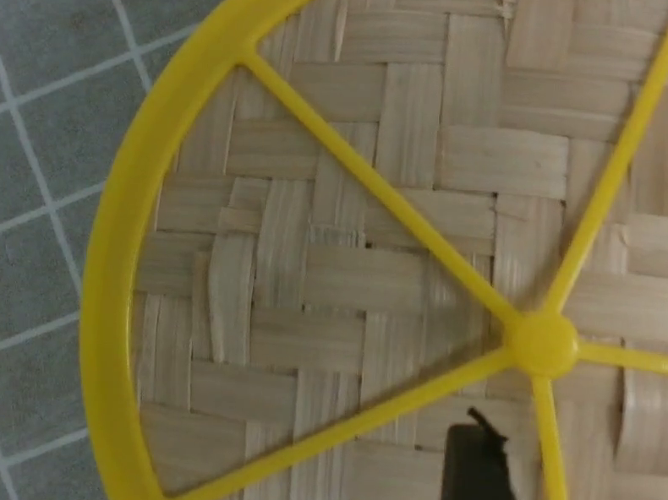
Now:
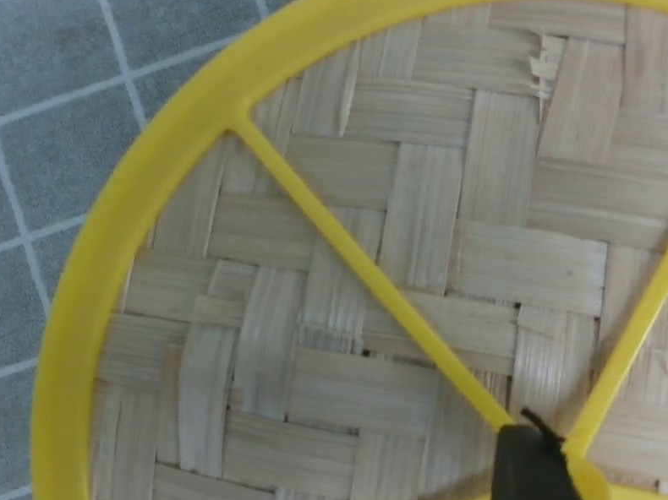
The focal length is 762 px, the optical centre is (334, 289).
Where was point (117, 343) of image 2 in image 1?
[150, 258]
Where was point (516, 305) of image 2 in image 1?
[493, 194]
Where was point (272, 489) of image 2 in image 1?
[294, 372]
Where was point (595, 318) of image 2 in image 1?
[561, 202]
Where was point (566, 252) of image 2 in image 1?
[535, 148]
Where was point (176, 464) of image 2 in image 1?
[209, 358]
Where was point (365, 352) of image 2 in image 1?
[368, 245]
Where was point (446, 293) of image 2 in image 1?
[434, 188]
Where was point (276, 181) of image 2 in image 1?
[282, 107]
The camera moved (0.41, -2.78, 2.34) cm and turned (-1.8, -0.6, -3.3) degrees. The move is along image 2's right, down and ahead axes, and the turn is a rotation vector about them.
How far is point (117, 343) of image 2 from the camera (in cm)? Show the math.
Match in image 1: (150, 258)
Lens distortion: small
Without the rotation = (150, 258) rotated by (1.8, 0.6, 3.3) degrees = (161, 224)
Shift in y = 224 - 343 = -119 px
Pixels from centre = 224 - 289 = -65 px
Depth = (focal length * move down - pixels from centre * move ahead) / shift = (762 * (-2.78) - (-65) * 2.34) / (-119) = (-2118.36 - (-152.1)) / (-119) = -1966.26 / (-119) = 16.5 cm
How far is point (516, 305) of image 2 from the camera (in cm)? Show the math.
Match in image 1: (493, 194)
Lens distortion: small
Without the rotation = (493, 194) rotated by (1.8, 0.6, 3.3) degrees = (508, 179)
Shift in y = 179 - 305 = -126 px
Pixels from centre = 179 - 289 = -110 px
Depth = (focal length * move down - pixels from centre * move ahead) / shift = (762 * (-2.78) - (-110) * 2.34) / (-126) = (-2118.36 - (-257.4)) / (-126) = -1860.96 / (-126) = 14.8 cm
